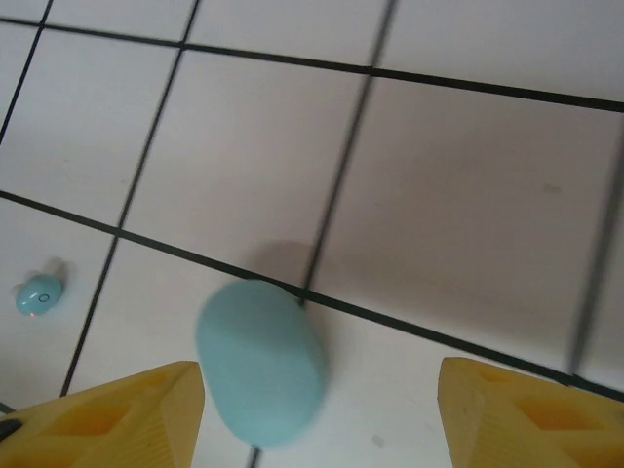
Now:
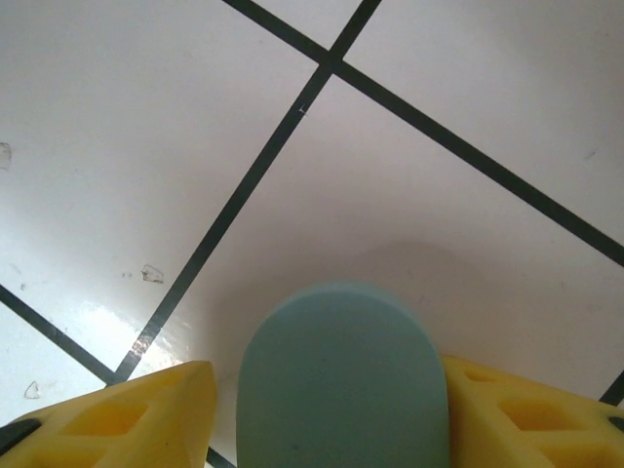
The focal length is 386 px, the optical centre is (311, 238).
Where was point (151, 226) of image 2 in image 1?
out of view
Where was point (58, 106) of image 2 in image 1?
out of view
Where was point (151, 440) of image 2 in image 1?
on the gripper
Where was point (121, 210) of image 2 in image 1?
out of view
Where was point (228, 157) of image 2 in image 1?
out of view
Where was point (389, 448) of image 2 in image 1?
out of view
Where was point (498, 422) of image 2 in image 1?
on the gripper
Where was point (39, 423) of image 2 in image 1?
on the gripper
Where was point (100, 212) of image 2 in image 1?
out of view
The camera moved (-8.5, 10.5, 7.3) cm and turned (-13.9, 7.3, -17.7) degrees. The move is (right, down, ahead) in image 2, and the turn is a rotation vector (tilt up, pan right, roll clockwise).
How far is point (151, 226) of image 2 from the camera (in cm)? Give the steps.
Match in image 1: out of view, so can't triangulate
Estimated depth ≈ 10.0 cm
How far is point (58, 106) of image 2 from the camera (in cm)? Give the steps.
Match in image 1: out of view, so can't triangulate
Estimated depth ≈ 10.2 cm
